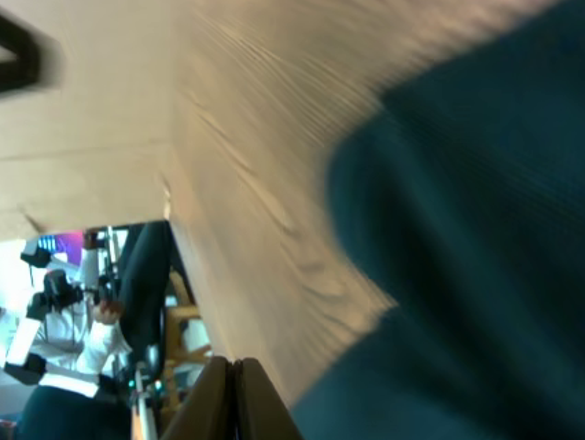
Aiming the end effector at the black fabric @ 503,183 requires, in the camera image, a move up.
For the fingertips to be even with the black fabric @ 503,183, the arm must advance 62 millimeters.
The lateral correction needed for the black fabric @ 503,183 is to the right.
